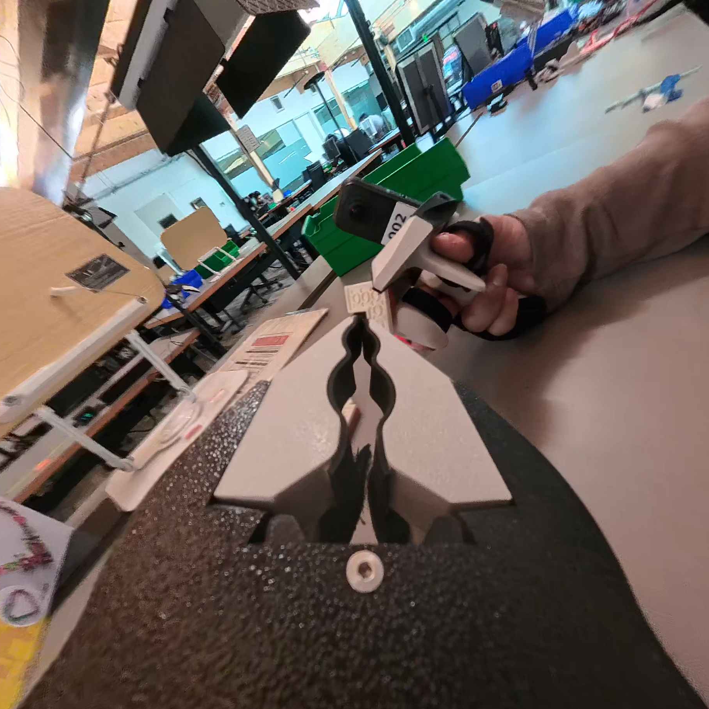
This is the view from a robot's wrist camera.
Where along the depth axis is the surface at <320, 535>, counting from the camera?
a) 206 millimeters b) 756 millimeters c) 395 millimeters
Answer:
a) 206 millimeters
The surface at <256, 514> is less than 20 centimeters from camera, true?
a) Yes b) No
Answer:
a) Yes
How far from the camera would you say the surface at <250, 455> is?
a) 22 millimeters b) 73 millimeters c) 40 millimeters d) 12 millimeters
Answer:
b) 73 millimeters
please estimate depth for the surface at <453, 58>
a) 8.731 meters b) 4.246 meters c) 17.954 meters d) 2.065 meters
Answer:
b) 4.246 meters
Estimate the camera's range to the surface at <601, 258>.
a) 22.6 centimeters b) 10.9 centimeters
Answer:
a) 22.6 centimeters
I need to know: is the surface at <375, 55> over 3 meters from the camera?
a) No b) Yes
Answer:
a) No
